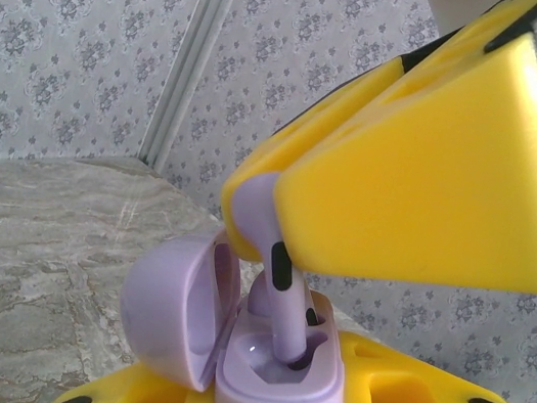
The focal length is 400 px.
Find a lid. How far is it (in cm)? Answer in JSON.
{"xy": [179, 297], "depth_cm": 5.7}
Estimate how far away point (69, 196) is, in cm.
55.1
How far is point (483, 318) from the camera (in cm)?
61.9
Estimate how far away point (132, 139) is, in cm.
79.5
